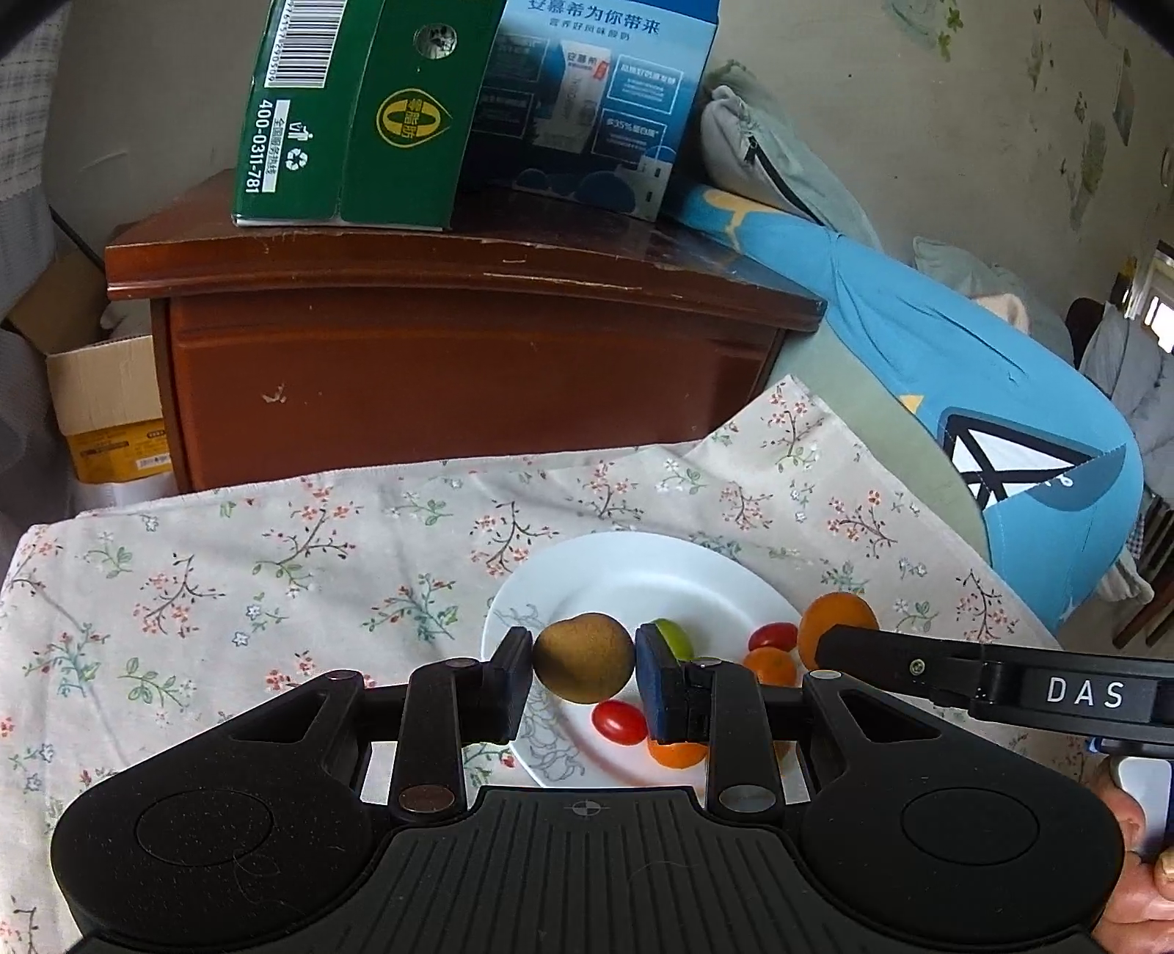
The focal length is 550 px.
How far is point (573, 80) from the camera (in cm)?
40.3
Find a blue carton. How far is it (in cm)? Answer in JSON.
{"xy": [588, 91], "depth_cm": 41.0}
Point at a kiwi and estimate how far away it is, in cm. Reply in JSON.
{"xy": [585, 657], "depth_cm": 13.9}
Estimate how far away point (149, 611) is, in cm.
21.6
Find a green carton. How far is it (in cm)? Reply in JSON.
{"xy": [365, 91], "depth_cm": 18.1}
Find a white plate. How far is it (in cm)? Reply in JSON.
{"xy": [633, 577], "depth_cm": 32.9}
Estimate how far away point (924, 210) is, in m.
0.859
